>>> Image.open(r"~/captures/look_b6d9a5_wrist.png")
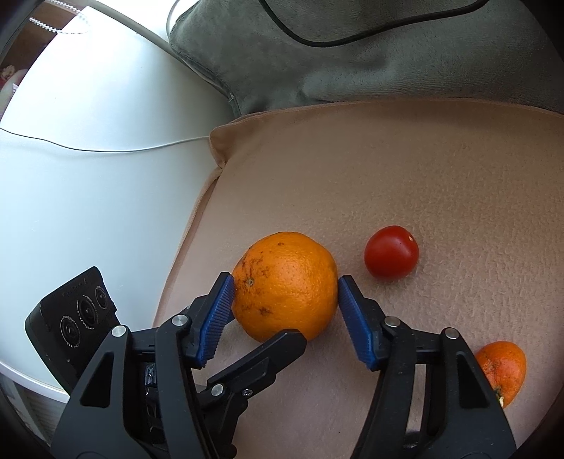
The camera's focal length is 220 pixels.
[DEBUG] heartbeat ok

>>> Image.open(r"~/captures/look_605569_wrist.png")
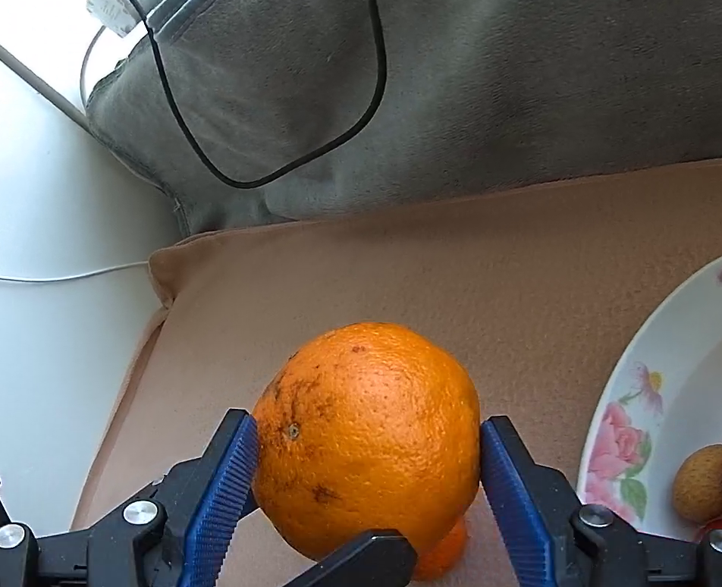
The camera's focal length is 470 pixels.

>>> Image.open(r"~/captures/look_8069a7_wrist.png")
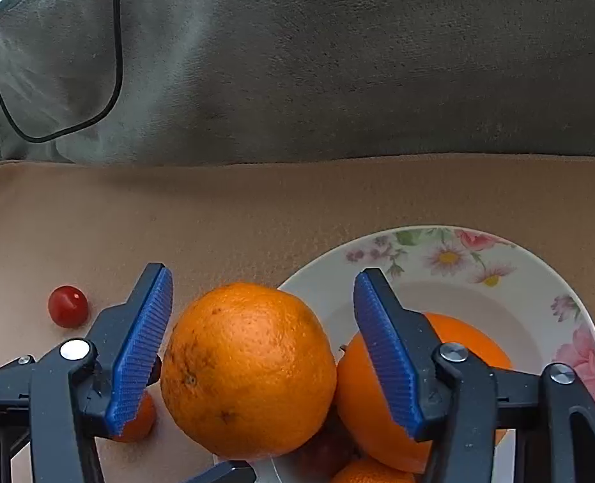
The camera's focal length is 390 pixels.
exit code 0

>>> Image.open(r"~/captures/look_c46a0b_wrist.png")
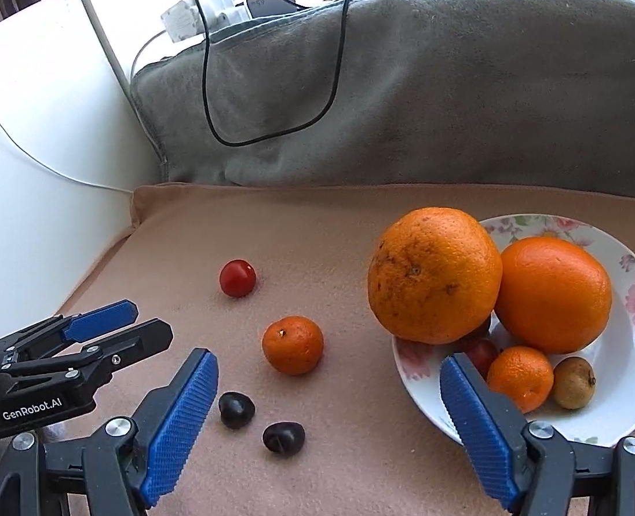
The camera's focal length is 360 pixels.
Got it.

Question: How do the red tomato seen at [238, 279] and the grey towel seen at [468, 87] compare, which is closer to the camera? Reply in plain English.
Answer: The grey towel, I think.

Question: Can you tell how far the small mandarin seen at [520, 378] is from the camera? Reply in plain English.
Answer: 147mm, roughly.

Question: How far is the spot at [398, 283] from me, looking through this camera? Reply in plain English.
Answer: About 169mm.

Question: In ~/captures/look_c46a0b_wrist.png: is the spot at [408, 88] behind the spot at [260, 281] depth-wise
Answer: no

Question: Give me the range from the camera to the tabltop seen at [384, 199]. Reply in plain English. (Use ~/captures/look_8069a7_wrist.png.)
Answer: I'd estimate 228mm.

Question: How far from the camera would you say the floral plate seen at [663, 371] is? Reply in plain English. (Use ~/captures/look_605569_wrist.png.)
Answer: Roughly 141mm from the viewpoint.

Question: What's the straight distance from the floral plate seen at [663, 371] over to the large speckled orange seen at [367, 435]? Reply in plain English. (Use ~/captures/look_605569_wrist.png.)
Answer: roughly 114mm

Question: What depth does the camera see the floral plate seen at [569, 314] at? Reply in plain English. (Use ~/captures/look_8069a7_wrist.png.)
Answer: Roughly 145mm.

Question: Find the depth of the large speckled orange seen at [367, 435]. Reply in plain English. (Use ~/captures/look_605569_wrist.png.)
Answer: About 101mm.

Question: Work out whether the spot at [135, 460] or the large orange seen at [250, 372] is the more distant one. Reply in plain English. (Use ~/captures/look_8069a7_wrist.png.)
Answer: The farther one is the spot at [135, 460].

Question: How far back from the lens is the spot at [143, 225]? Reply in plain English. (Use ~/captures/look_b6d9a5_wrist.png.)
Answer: I'd estimate 253mm.

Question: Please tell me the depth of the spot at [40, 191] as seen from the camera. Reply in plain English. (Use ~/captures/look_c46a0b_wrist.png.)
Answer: Maybe 350mm.

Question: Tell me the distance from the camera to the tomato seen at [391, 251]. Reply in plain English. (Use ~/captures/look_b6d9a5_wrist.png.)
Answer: About 105mm from the camera.

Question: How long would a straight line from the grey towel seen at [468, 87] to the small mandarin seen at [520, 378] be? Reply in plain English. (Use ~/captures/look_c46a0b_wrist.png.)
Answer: Approximately 202mm.

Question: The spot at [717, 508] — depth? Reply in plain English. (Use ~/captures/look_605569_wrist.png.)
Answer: About 106mm.

